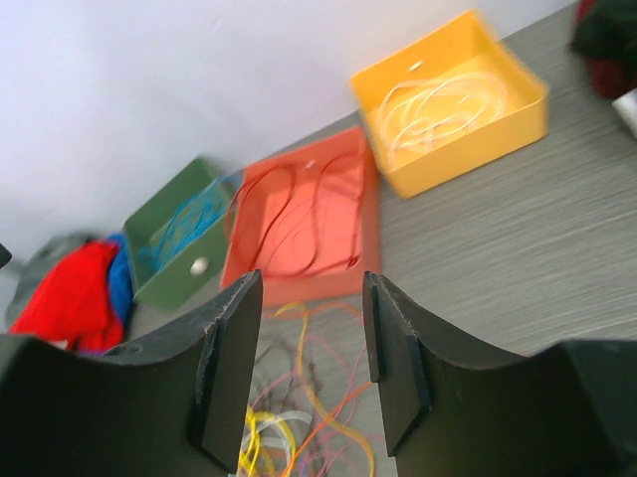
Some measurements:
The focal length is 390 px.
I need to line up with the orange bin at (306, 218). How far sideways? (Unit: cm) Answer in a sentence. For the fingers to line up with the orange bin at (306, 218), the hand should shift 1.8 centimeters to the left.
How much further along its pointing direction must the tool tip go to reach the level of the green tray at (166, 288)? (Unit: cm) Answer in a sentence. Along the gripper's pointing direction, the green tray at (166, 288) lies ahead of the fingertips by 20.7 centimeters.
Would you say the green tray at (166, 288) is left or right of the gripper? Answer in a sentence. To reach the green tray at (166, 288), the hand has to go left.
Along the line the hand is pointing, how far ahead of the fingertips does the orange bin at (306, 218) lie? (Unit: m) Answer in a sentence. The remaining forward travel before the fingers are even with the orange bin at (306, 218) is 0.287 meters.
